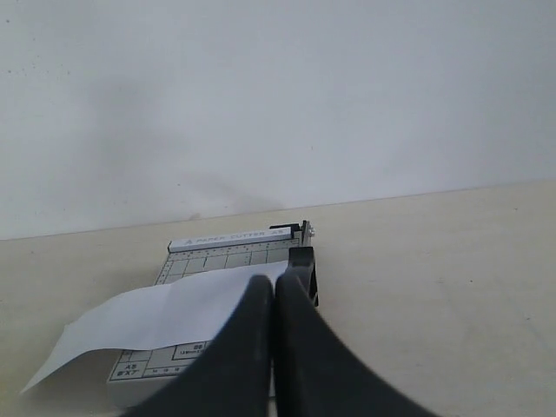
* **true distance the blade at (301, 261) to the surface at (419, 267):** 24.2 cm.
* **the surface at (419, 267) distance from lens:** 51.6 cm.
* **the blade at (301, 261)/the surface at (63, 104) farther from lens:** The surface at (63, 104).
* **estimated 3D distance, the surface at (465, 25) to the surface at (227, 145):** 36.7 cm.
